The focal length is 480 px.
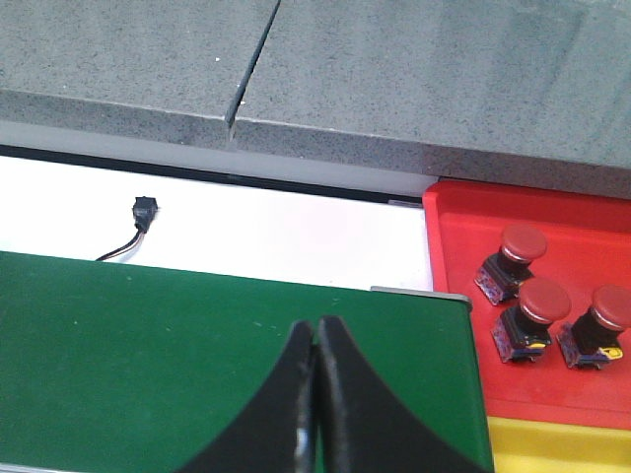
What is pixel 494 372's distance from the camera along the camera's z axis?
1.333 ft

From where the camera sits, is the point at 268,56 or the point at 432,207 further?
the point at 268,56

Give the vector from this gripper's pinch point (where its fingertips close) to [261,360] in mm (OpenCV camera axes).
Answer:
(-37, 60, 213)

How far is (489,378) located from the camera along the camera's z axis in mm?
403

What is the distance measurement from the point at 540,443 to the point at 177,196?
404 mm

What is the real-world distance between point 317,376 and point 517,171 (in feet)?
1.46

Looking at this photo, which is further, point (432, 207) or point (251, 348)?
point (432, 207)

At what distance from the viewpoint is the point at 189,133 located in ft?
1.60

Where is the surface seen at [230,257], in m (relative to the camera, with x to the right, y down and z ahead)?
(-0.081, 0.032, 0.476)

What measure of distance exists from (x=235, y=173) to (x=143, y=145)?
0.332 ft

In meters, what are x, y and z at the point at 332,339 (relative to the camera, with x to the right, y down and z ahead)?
(0.004, 0.023, 0.100)

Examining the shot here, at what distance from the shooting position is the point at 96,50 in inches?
21.16

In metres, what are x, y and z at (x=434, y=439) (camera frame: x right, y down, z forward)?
(0.017, 0.029, 0.067)

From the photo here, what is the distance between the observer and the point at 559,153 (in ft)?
1.54

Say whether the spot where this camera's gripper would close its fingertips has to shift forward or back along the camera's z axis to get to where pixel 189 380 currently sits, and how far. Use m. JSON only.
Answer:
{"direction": "forward", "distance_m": 0.200}

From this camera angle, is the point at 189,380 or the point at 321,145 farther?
the point at 321,145

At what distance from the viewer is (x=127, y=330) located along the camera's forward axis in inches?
13.23

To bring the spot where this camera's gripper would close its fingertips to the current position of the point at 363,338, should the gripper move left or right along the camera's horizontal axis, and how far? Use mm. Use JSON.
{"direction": "right", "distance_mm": 33}

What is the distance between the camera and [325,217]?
524 mm

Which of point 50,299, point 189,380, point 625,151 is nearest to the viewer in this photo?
point 189,380

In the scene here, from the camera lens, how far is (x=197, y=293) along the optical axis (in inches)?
14.19

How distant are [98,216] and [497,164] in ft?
1.32

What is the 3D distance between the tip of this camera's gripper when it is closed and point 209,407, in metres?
0.22

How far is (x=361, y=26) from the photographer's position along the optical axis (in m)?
0.63

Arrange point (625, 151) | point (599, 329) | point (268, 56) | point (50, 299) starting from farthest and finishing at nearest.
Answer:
point (268, 56)
point (625, 151)
point (599, 329)
point (50, 299)

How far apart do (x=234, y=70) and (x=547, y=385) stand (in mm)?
430

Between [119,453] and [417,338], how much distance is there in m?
0.20
